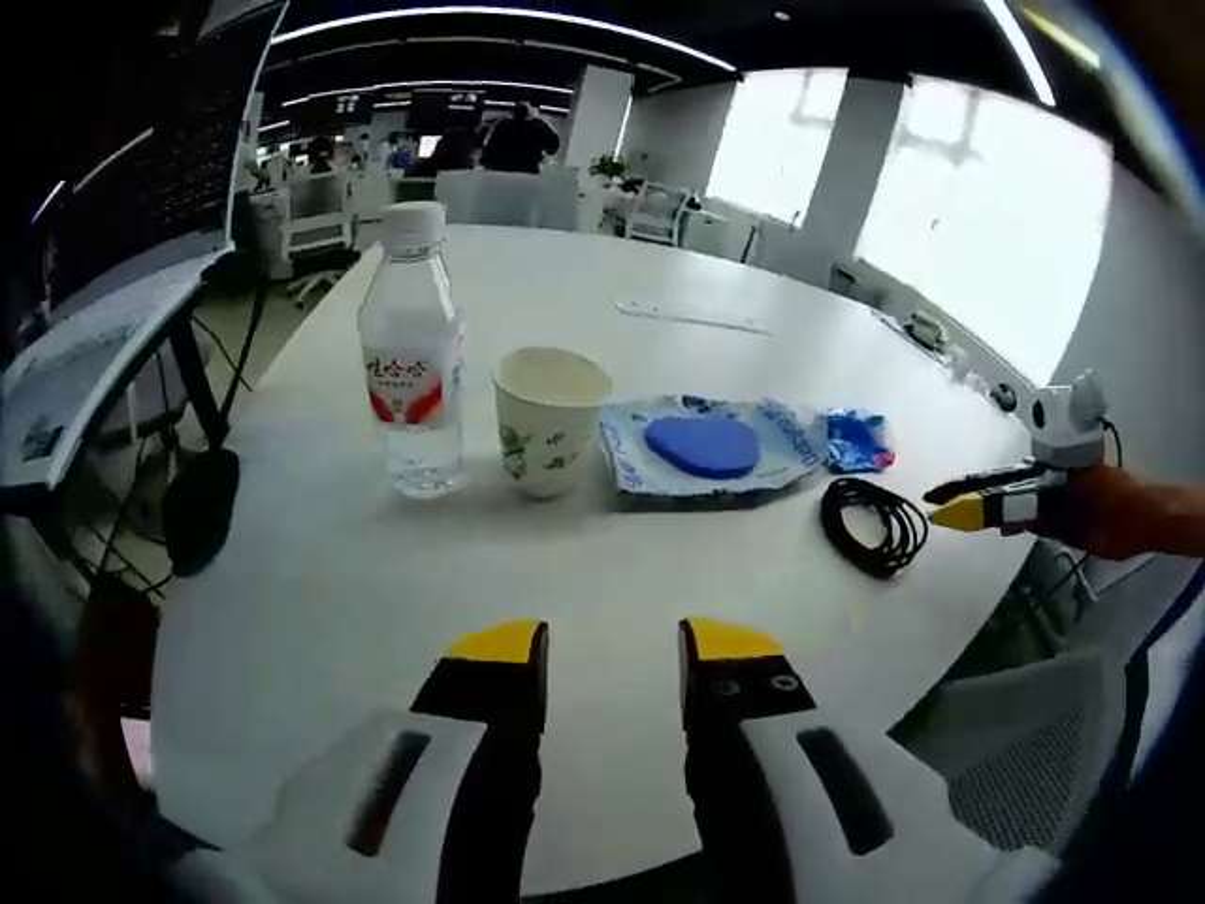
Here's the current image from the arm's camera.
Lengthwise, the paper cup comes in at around 9.5 centimeters.
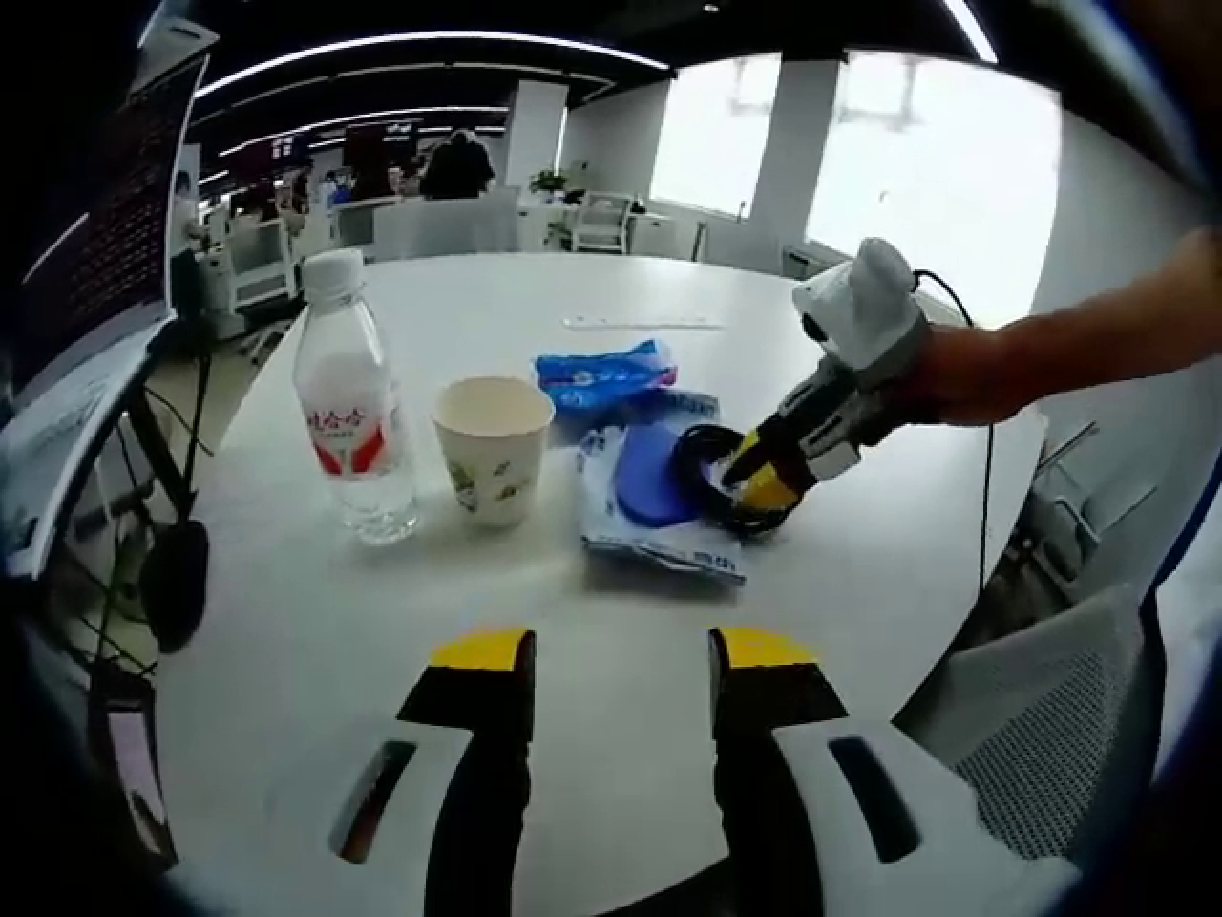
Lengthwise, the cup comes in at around 9.0 centimeters.
